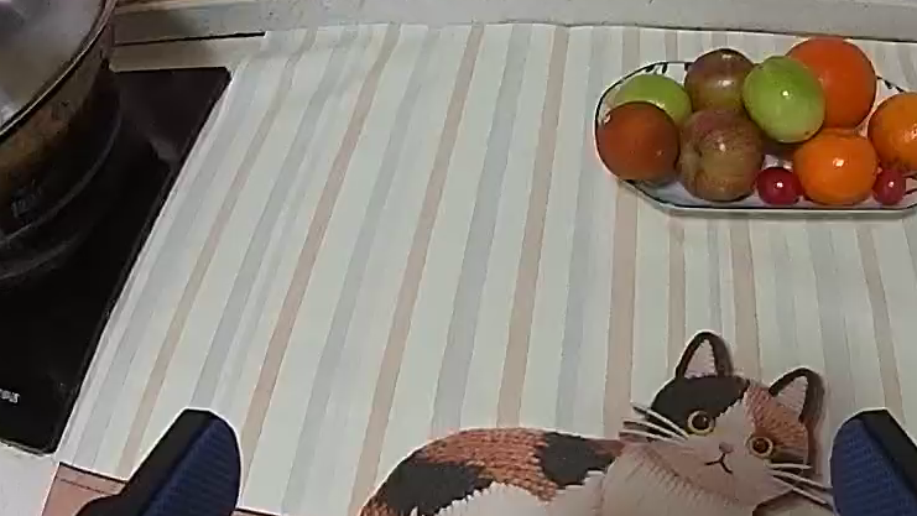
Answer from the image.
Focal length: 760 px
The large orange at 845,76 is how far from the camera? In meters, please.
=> It's 0.521 m away.
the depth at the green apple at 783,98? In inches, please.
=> 19.3 in.
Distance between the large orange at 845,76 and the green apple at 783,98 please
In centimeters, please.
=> That's roughly 7.2 cm.
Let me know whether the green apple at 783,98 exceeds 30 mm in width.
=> yes
